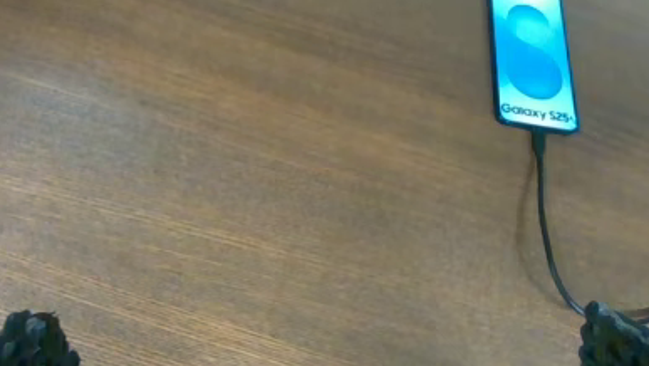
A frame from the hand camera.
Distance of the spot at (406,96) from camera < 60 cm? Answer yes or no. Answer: Yes
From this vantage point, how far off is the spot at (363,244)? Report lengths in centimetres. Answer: 39.6
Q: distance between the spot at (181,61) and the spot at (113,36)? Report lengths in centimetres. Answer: 5.4
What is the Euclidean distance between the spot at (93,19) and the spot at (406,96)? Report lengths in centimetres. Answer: 25.2
